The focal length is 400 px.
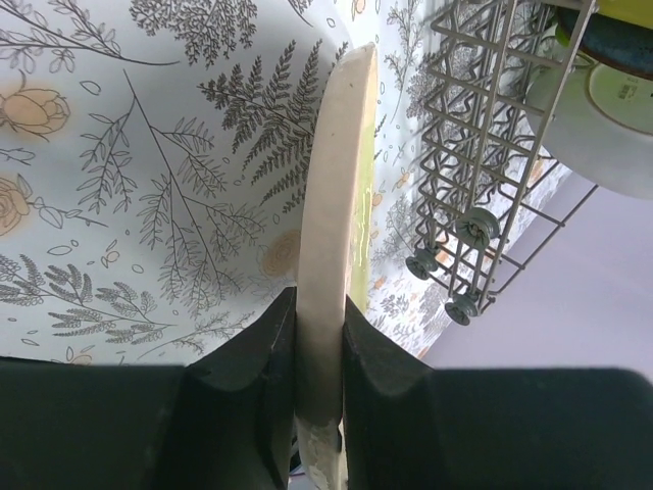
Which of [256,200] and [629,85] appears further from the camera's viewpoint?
[629,85]

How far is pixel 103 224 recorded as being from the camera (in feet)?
0.579

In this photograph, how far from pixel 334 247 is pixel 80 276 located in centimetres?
13.7

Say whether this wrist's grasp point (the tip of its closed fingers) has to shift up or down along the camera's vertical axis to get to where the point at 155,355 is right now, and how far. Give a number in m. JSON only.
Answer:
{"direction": "down", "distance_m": 0.049}

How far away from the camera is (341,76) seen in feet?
0.411

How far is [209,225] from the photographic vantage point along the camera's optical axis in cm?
22.1

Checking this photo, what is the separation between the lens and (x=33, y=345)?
186mm

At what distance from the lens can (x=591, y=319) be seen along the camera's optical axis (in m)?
0.780

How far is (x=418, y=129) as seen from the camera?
1.041 ft

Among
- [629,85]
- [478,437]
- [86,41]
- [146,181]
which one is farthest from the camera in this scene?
[629,85]

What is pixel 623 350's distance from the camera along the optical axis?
2.445 ft

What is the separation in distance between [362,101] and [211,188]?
113 mm

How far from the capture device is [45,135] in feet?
0.466

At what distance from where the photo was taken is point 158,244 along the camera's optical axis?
204 mm

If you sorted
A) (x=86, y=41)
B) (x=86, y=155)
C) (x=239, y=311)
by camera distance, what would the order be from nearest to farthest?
(x=86, y=41), (x=86, y=155), (x=239, y=311)

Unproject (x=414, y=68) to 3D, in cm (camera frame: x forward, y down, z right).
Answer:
(27.1, -12.2, 6.6)

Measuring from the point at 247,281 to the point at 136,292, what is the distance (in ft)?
0.258

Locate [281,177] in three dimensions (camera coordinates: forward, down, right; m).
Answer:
(0.239, -0.043, -0.022)

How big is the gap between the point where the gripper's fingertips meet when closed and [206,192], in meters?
0.093

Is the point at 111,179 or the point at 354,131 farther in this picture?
the point at 111,179

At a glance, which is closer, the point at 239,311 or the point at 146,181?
the point at 146,181

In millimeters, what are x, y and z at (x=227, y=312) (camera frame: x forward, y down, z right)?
(278, 44, -63)

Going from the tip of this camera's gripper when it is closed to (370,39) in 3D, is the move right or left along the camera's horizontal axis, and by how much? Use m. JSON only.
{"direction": "right", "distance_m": 0.031}

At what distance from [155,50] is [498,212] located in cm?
58.4

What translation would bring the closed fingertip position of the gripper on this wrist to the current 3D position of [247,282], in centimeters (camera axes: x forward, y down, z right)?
(12.5, 0.5, -4.7)

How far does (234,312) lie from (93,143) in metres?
0.158

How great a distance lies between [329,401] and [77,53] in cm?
14.1
